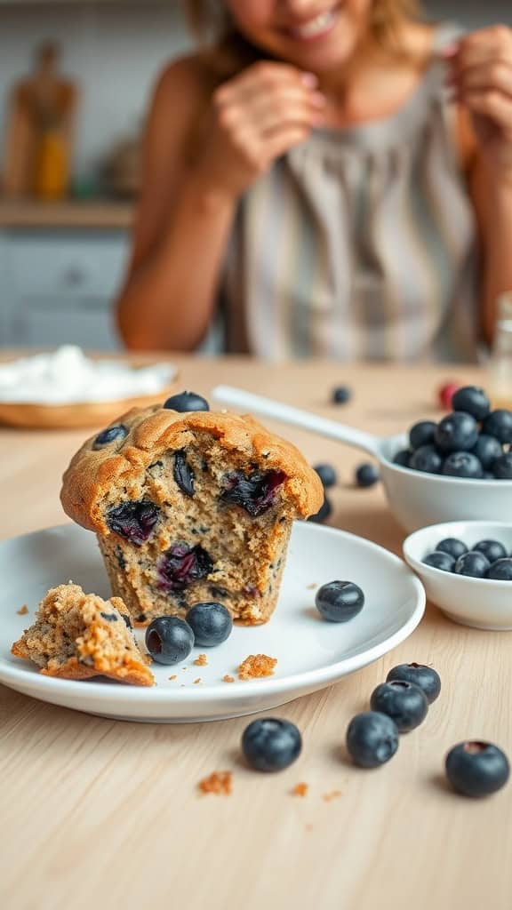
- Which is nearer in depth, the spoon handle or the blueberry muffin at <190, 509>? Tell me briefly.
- Should be the blueberry muffin.
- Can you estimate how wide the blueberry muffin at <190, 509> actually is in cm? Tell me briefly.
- About 7.2 cm across.
